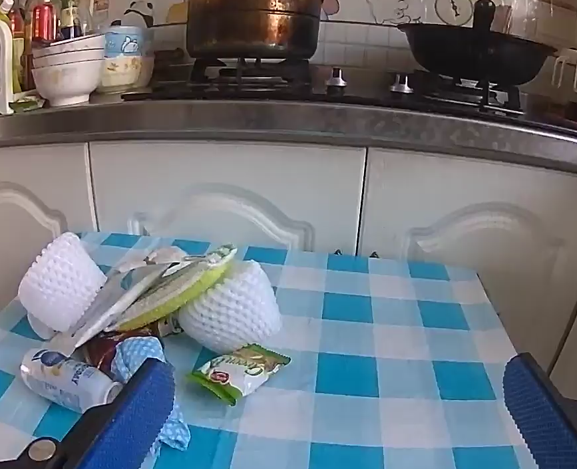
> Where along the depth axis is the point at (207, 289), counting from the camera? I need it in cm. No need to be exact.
35 cm
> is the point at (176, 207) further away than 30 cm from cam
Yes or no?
Yes
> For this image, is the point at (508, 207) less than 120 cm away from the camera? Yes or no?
Yes
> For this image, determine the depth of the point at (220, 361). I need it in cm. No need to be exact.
34 cm
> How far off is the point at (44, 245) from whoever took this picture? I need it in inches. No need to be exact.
25 in
